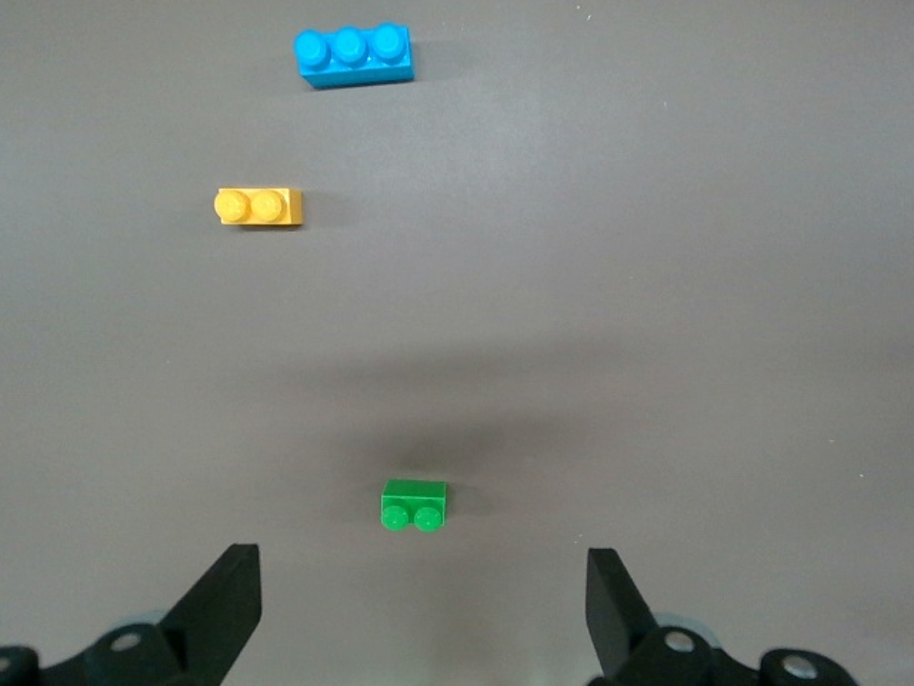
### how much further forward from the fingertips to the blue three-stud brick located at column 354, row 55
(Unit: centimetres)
About 30.3 cm, forward only.

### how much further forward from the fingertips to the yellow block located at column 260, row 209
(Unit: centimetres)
About 32.4 cm, forward only.

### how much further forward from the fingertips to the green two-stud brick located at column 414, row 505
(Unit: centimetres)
About 36.5 cm, forward only.

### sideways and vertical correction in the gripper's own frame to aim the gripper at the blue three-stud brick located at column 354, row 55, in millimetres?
You'd move 76 mm to the left and 273 mm up.

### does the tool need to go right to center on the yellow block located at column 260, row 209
No.

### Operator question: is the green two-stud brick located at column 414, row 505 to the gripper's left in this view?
Yes.

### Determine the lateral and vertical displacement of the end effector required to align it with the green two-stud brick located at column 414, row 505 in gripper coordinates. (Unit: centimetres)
To line the gripper up with the green two-stud brick located at column 414, row 505 in its own frame, it should move 3.6 cm to the left and 12.2 cm down.

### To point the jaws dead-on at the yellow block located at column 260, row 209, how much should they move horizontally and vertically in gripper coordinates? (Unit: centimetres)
The sideways and vertical offset from the gripper's axis to the yellow block located at column 260, row 209 is 16.3 cm to the left and 15.4 cm up.

